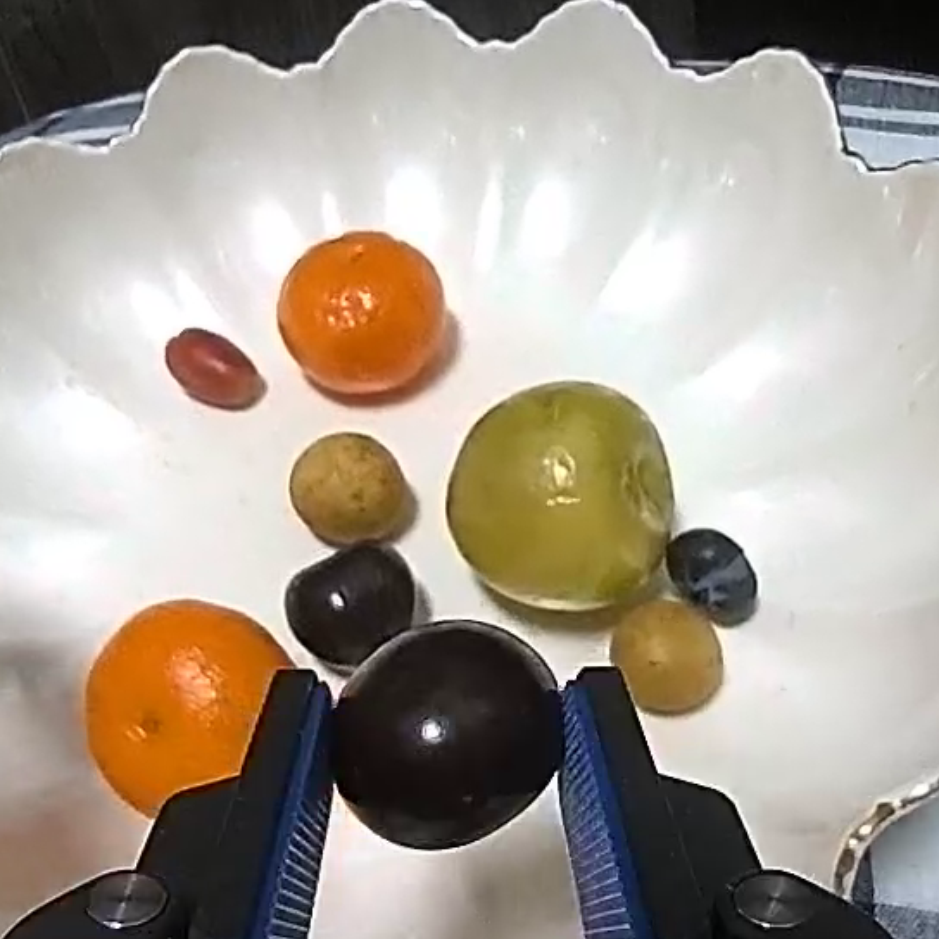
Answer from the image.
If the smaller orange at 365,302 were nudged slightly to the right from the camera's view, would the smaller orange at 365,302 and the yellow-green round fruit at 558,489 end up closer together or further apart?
Closer together.
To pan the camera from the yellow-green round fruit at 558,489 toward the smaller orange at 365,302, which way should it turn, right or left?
Left.
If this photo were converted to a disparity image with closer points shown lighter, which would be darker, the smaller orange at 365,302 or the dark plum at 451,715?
The smaller orange.
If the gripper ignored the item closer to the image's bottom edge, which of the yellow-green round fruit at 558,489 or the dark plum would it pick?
The yellow-green round fruit.
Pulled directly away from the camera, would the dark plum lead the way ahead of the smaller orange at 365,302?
No.
